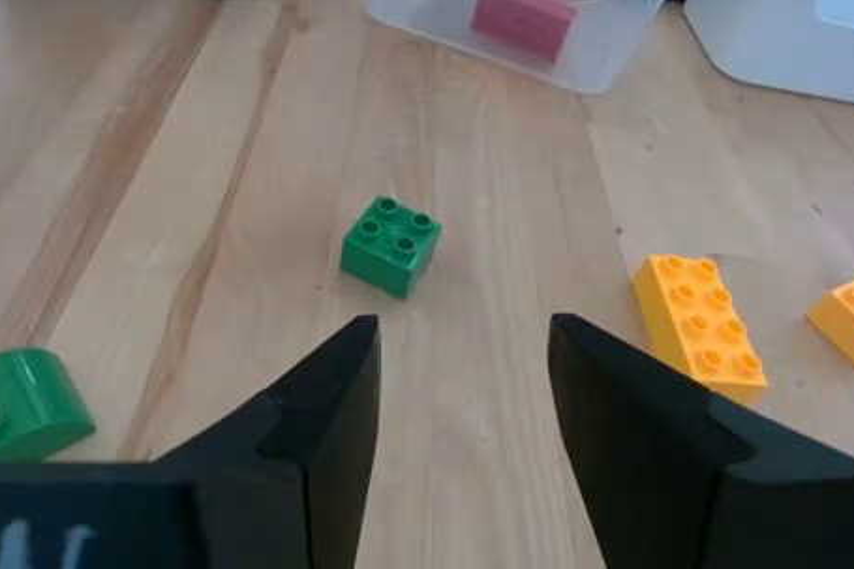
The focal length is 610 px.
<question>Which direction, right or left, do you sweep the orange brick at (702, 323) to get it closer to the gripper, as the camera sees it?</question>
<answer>left</answer>
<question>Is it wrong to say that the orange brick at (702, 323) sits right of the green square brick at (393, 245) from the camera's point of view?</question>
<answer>no</answer>
